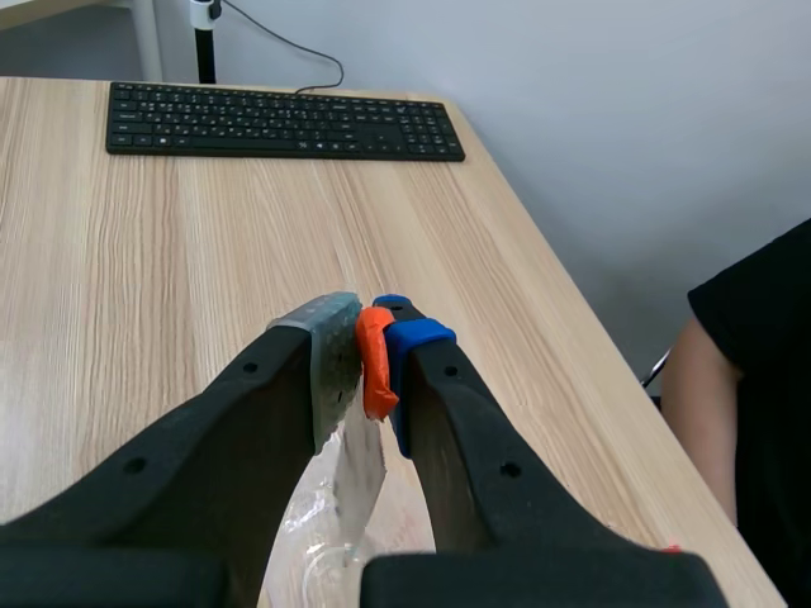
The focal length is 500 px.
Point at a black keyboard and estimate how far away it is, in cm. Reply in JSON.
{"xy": [153, 119], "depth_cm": 53.9}
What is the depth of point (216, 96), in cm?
58.7
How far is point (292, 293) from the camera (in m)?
0.46
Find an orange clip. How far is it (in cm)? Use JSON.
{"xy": [373, 319], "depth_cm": 11.3}
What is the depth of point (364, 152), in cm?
60.1
